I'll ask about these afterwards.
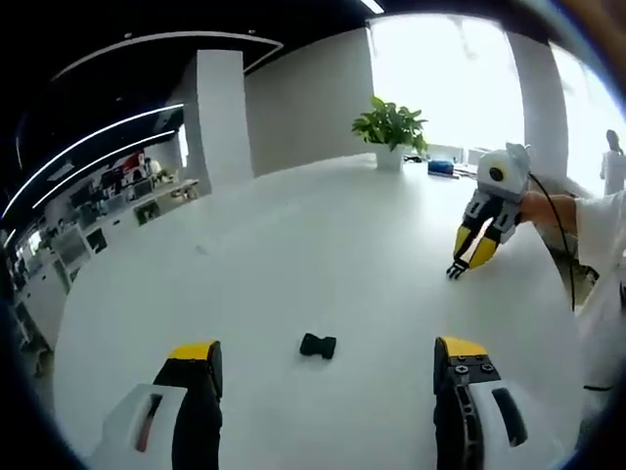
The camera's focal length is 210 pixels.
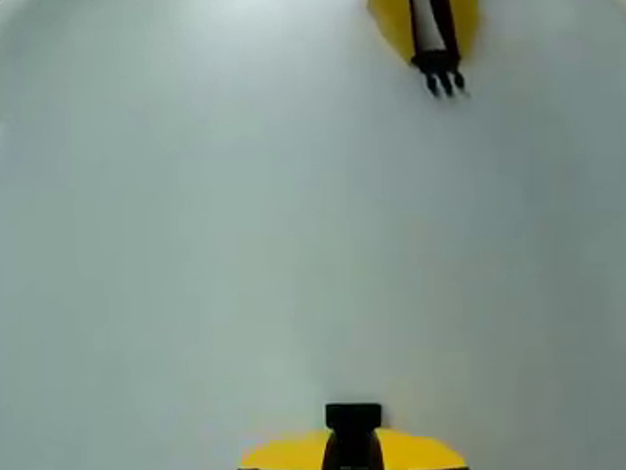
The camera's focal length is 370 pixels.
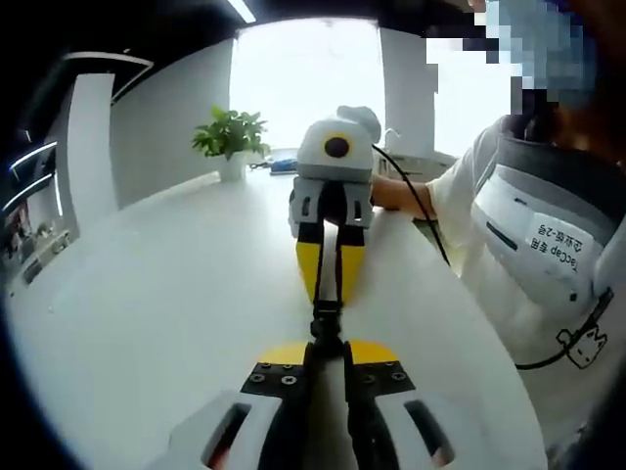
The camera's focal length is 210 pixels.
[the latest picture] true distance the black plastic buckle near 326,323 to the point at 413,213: 0.318 m
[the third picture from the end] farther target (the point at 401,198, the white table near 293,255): the point at 401,198
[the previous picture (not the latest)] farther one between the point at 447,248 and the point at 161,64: the point at 161,64
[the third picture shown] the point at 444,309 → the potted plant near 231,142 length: 0.964 m
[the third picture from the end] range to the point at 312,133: 2.778 m
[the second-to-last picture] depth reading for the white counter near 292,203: 0.172 m
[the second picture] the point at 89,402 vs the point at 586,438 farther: the point at 89,402
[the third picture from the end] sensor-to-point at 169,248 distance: 0.381 m
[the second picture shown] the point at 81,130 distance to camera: 0.233 m
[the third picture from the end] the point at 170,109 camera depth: 2.935 m
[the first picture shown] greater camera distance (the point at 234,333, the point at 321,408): the point at 234,333
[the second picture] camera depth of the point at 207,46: 0.233 m
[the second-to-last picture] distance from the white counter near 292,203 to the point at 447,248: 0.072 m
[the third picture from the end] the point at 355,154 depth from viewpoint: 2.565 m
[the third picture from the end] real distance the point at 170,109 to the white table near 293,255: 5.275 m
